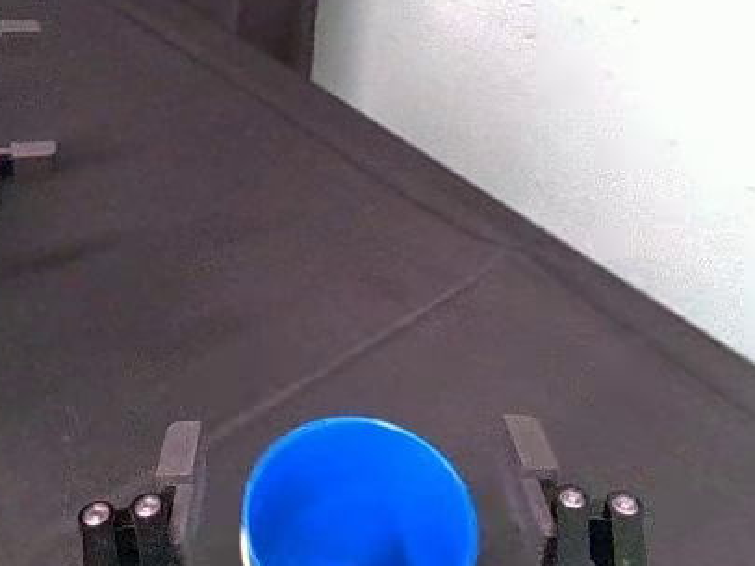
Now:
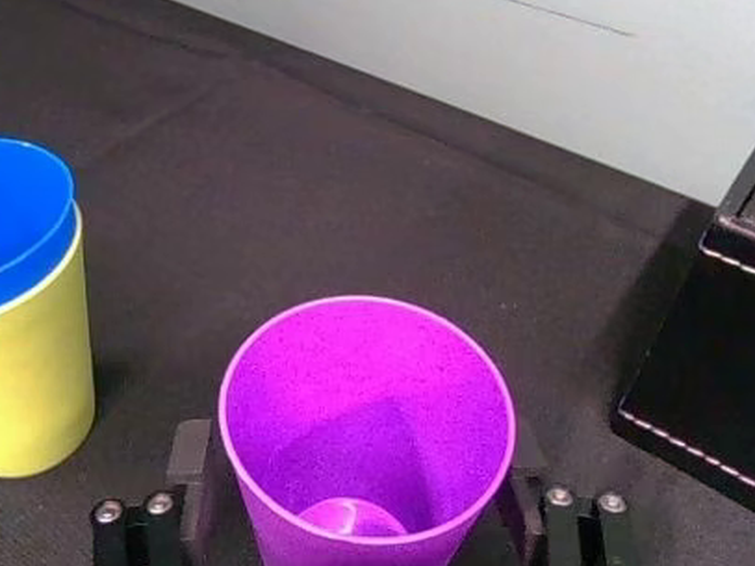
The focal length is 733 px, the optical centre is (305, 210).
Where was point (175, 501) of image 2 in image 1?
on the gripper
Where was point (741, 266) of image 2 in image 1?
out of view
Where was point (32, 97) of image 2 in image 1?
[308, 256]
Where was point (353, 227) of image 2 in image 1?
[637, 488]
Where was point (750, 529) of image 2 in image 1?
out of view
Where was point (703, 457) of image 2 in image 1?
out of view
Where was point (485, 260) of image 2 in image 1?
out of view
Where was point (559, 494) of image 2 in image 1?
on the gripper
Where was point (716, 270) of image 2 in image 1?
out of view
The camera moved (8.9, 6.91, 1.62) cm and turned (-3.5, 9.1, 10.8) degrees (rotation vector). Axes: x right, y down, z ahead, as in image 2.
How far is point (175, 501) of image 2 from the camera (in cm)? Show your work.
Same point in image 1: it moves with the camera, so can't triangulate
Depth ~ 15.5 cm
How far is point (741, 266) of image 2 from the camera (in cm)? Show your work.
Same point in image 1: out of view, so can't triangulate
Depth ~ 18.7 cm
